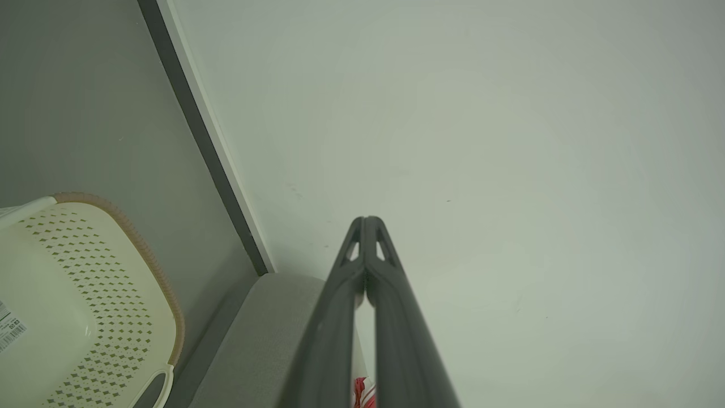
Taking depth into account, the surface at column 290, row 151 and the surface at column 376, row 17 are 12.8 inches apart.
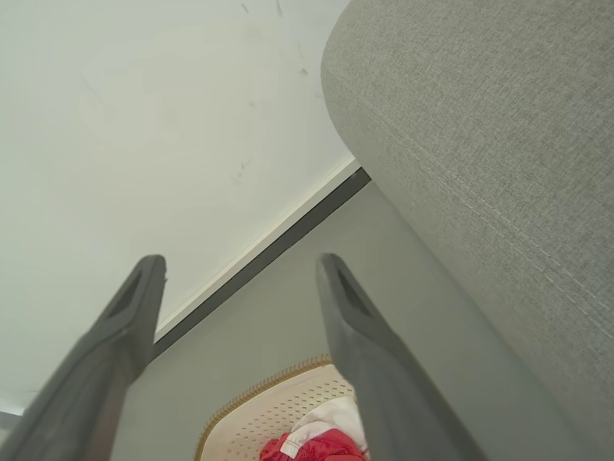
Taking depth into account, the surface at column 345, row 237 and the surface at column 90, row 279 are 21.1 inches apart.
